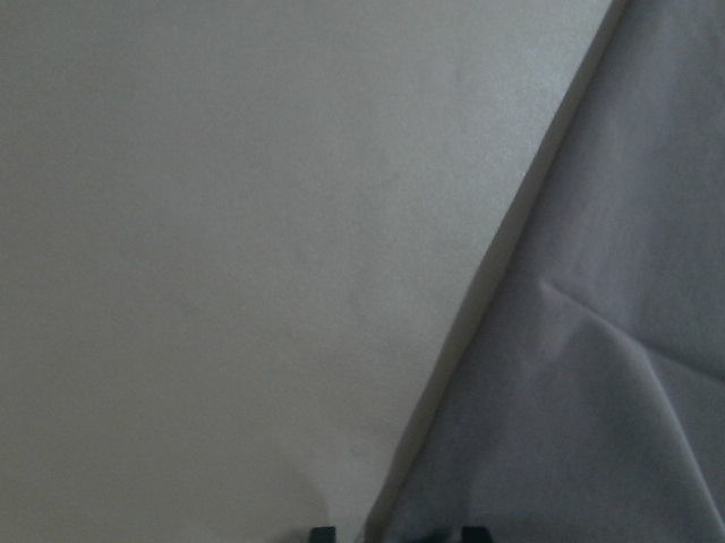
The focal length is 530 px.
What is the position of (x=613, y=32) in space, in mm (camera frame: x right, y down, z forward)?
(92, -89, 192)

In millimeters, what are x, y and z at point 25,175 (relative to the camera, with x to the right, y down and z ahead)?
(-88, -26, 137)

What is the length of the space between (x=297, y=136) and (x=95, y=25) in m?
0.061

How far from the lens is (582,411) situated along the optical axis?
0.185 m

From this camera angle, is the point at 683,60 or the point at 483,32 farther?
the point at 683,60

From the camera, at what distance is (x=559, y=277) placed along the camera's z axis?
183 mm

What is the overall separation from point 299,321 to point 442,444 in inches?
2.39

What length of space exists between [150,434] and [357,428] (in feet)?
0.193

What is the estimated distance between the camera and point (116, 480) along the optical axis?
14.1cm

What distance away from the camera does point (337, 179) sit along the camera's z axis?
6.35 inches

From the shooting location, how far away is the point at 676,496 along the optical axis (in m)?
0.192

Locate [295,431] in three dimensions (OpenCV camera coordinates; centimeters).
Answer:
(-2.0, 4.6, 15.5)

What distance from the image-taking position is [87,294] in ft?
0.462

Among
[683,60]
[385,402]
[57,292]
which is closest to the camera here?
[57,292]

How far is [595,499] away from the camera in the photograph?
18.5 cm

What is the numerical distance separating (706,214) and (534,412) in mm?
104

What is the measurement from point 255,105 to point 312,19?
0.033 meters

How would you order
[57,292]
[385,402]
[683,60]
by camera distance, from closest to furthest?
[57,292], [385,402], [683,60]

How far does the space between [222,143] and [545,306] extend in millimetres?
118

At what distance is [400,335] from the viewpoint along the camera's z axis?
16.5cm

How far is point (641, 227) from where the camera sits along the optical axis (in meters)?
0.193

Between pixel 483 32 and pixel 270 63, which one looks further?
pixel 483 32

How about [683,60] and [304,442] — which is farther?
[683,60]
